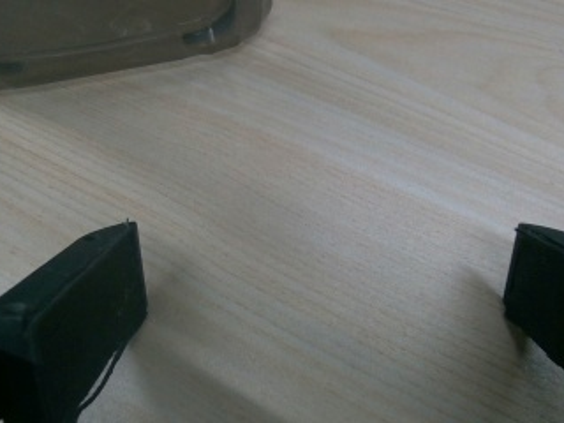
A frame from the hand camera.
**Question:** Let me know the depth of the spot at [189, 208]. Use centimeters. Answer in JSON.
**Answer:** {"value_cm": 11}

**Question:** the depth at the spot at [478, 191]? Use centimeters. Answer in JSON.
**Answer:** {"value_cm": 11}

**Question:** Compare the depth of the spot at [53, 78] and the spot at [268, 279]. Which is farther? Answer in JSON.
**Answer:** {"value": "spot at [53, 78]"}

